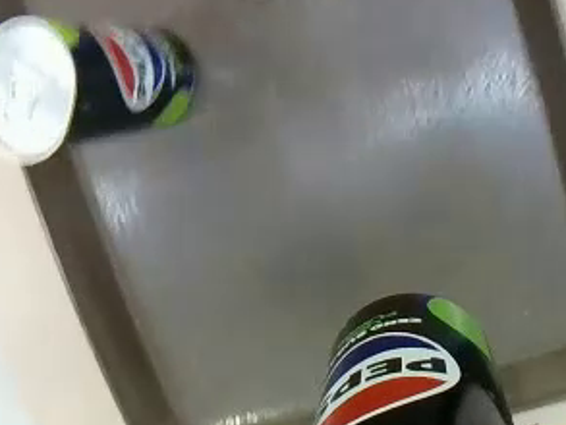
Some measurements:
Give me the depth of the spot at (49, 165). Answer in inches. 15.1 inches
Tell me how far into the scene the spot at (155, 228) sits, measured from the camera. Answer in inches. 15.2 inches
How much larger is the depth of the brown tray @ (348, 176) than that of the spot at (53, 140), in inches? 3.8 inches
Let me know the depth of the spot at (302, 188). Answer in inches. 14.2 inches
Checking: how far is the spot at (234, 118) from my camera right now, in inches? 14.2 inches
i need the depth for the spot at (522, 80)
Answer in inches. 12.7 inches
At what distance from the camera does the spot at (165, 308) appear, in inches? 15.6 inches
